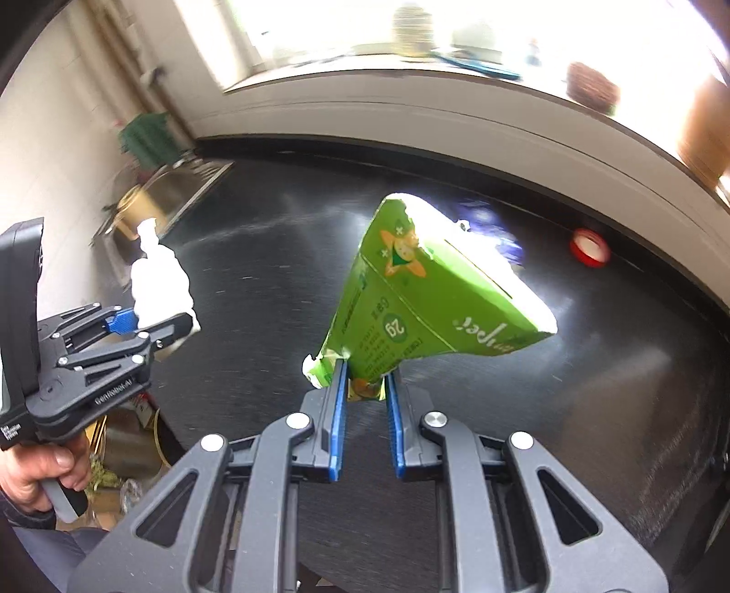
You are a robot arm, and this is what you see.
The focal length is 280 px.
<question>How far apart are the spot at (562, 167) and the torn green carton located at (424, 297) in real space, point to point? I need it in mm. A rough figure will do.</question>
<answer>337 mm.</answer>
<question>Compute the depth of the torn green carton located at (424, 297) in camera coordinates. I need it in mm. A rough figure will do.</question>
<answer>70 mm.</answer>
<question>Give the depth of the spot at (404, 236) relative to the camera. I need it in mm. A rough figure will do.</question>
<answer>69 mm.</answer>
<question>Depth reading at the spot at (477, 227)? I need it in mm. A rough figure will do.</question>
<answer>316 mm.</answer>
